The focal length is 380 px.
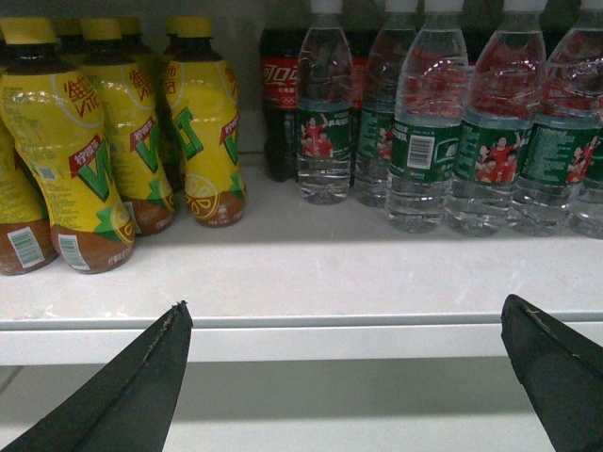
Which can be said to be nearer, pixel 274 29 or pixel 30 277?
pixel 30 277

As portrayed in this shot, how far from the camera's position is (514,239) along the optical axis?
15.62 inches

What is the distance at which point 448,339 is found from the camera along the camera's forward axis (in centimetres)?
30.3

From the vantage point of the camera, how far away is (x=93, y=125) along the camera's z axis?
297 mm

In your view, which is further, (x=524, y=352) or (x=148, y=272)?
(x=148, y=272)

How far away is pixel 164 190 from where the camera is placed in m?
0.398

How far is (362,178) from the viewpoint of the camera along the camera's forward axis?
0.463 m

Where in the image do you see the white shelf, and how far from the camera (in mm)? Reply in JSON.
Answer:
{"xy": [301, 283], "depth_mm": 338}

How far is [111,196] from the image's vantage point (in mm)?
333

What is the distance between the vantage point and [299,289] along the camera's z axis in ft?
1.087

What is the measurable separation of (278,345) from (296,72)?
287 millimetres

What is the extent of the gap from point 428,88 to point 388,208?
13.3 centimetres

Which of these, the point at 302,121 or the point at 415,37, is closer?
the point at 415,37

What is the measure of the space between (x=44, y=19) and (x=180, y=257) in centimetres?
21.4

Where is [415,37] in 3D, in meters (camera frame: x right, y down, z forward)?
(0.103, -0.198, 0.370)

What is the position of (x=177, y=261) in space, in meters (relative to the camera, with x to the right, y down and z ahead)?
(-0.128, 0.024, 0.366)

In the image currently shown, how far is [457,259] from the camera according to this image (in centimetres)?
36.8

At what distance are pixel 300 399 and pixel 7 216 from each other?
39.1cm
